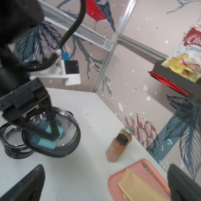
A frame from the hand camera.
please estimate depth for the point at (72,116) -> Depth: 28.3cm.
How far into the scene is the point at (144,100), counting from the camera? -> Close to 70.8cm.
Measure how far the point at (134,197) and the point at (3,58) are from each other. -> Around 46.3cm, point to point.
